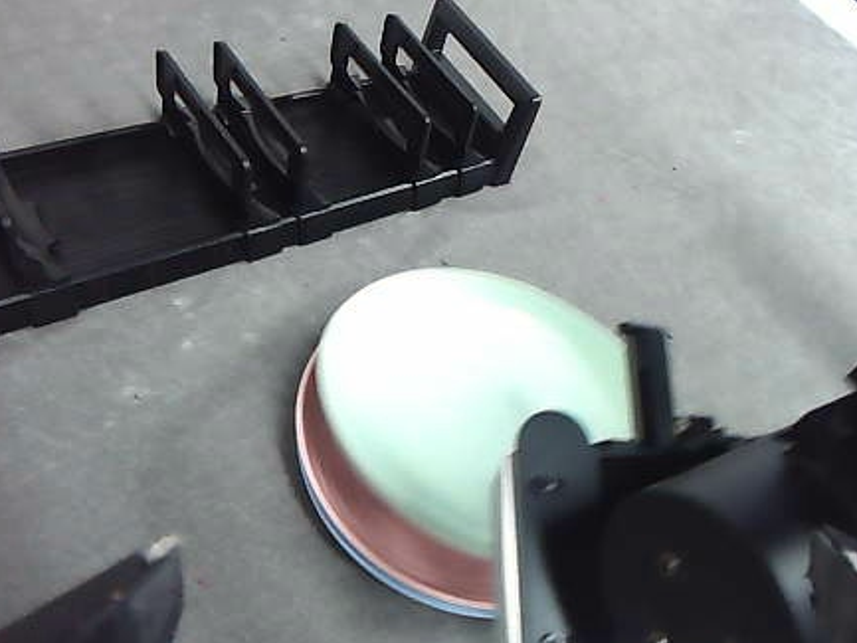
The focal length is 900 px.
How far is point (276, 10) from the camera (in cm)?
71.7
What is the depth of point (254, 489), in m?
0.47
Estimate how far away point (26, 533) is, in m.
0.42
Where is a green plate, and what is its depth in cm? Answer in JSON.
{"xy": [456, 394], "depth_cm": 49.8}
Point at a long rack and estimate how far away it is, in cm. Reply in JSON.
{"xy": [185, 196], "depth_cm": 56.6}
